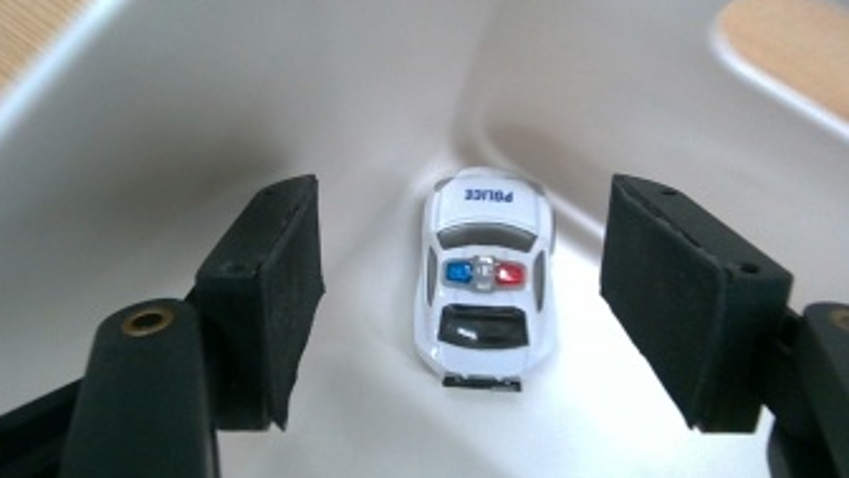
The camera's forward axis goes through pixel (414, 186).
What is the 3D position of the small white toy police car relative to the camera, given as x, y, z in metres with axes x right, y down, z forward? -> (0.018, 0.033, 0.147)
